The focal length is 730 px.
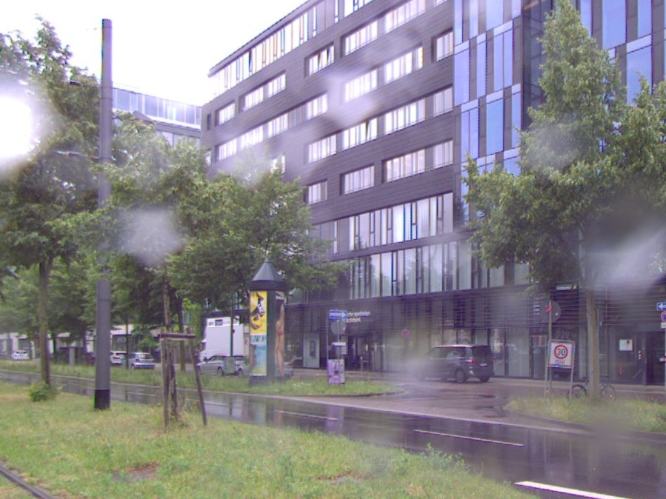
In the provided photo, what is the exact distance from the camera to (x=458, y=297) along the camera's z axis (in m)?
43.1

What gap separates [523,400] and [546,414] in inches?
117

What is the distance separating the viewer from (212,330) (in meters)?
59.4

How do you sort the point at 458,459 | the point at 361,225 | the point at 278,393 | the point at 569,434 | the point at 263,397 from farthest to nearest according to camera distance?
the point at 361,225, the point at 263,397, the point at 278,393, the point at 569,434, the point at 458,459

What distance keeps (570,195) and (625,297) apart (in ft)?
57.7

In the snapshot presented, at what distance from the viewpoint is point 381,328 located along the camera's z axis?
50145 millimetres

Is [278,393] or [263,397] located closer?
[278,393]

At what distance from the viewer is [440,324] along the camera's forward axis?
4472 centimetres

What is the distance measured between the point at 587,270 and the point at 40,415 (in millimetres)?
14196

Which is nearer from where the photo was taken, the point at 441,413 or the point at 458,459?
the point at 458,459

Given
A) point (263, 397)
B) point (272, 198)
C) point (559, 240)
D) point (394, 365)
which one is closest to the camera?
point (559, 240)

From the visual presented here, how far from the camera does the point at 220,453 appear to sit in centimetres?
981

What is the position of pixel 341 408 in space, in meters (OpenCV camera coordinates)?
(0.33, 5.82, 27.58)

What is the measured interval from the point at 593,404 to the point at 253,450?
10.1 meters

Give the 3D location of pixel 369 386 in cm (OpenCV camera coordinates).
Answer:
(141, 506, 2789)

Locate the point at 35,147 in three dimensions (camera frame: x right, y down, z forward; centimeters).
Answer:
(-863, -278, 2300)

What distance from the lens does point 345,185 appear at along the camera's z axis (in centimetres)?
5481

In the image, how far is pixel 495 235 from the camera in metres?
18.9

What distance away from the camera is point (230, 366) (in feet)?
133

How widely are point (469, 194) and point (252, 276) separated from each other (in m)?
12.2

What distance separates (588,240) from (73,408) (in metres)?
13.5

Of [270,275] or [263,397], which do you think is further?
[270,275]

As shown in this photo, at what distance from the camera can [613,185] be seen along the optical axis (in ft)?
59.7
